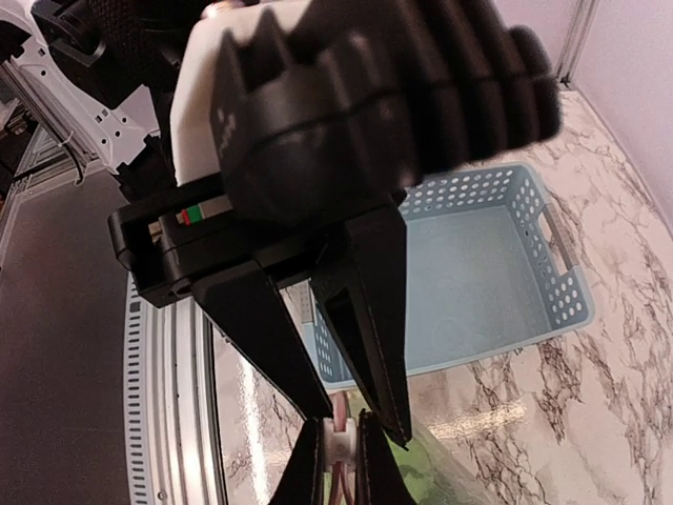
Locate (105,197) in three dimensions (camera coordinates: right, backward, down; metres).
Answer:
(-0.400, -0.566, -0.094)

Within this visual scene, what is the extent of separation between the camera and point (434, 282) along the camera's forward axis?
421 mm

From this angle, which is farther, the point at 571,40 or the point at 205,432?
the point at 571,40

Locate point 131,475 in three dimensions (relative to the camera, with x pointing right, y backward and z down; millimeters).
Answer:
(-247, -350, 284)

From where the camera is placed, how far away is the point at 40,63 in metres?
0.260

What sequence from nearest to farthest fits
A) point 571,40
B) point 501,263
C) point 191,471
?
1. point 191,471
2. point 501,263
3. point 571,40

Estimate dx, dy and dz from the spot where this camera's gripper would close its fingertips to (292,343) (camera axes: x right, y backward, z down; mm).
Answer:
(-11, -6, -25)

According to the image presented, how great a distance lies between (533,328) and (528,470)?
167mm

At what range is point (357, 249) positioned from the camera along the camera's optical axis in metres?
0.103

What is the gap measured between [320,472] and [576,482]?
418 mm

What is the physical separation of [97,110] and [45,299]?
14.30 inches

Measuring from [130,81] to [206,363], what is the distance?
348 mm

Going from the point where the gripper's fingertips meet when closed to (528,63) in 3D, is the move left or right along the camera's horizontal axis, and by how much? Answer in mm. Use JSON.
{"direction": "right", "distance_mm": 22}

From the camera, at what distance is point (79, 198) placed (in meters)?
0.579

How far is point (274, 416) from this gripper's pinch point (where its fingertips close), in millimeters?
318

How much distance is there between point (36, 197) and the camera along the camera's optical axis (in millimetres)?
609

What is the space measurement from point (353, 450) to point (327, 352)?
29.0cm

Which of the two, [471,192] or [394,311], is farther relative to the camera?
[471,192]

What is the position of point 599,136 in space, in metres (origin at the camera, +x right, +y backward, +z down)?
(0.485, -0.499, -0.202)

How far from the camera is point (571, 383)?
34.1cm

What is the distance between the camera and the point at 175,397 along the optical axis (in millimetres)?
395

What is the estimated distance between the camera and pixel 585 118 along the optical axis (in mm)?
521

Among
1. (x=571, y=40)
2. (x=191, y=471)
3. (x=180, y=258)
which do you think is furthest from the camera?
(x=571, y=40)

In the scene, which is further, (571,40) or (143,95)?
(571,40)

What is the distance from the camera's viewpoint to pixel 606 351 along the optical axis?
13.70 inches

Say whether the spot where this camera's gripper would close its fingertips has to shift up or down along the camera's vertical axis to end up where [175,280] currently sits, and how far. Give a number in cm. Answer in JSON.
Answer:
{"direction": "up", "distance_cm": 4.4}
